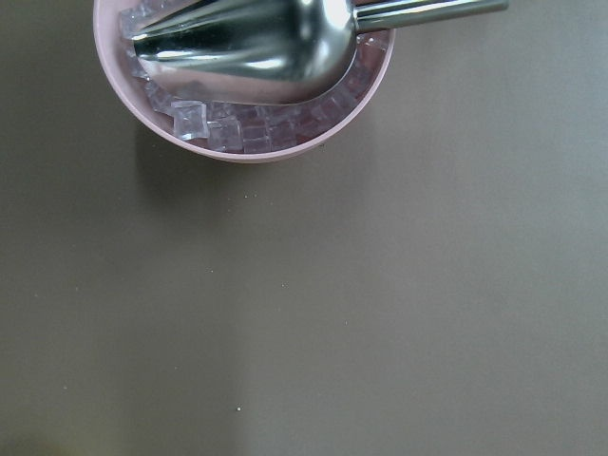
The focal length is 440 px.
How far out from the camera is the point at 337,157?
381 millimetres

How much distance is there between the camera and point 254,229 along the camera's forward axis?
37.1 cm

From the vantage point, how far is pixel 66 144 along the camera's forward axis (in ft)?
1.227

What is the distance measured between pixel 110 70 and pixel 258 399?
0.265 metres

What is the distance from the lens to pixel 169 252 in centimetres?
36.6

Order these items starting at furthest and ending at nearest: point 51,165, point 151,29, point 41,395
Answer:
point 51,165, point 41,395, point 151,29

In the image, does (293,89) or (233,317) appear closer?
(293,89)

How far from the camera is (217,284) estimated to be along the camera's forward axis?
0.364 metres

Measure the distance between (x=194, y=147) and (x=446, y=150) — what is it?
22.1cm

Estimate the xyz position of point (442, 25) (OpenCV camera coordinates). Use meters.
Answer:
(0.125, -0.184, 0.400)

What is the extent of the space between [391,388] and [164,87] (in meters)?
0.289

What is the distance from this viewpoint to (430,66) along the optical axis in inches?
15.54

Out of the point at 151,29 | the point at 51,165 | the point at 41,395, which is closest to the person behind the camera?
the point at 151,29

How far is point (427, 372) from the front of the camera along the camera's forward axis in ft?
1.185

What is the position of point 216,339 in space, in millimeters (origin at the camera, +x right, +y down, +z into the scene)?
(-73, 92, 359)

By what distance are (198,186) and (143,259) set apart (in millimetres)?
76

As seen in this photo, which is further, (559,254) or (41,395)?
(559,254)

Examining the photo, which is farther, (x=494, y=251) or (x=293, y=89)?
(x=494, y=251)

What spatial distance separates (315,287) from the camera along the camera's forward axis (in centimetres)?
36.7

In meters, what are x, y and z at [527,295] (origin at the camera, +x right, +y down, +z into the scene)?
(0.189, 0.059, 0.373)

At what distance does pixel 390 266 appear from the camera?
0.371 meters

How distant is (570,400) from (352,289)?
0.202 meters

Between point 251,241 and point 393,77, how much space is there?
19.3cm
